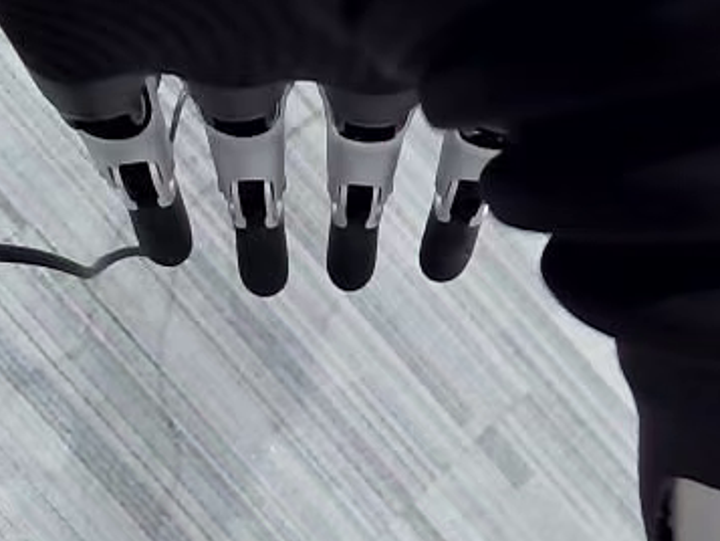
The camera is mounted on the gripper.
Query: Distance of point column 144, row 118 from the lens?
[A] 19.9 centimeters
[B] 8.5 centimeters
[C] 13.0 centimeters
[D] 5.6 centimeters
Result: C
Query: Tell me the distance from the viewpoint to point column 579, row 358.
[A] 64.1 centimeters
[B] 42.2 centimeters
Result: A
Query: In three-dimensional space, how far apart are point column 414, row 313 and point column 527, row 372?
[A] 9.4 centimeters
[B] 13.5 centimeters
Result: B
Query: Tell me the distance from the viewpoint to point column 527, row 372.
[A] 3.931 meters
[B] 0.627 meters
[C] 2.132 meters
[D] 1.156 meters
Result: B
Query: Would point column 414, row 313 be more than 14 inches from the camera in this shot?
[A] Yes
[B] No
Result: A
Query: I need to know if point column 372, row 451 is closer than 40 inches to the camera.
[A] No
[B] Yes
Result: B
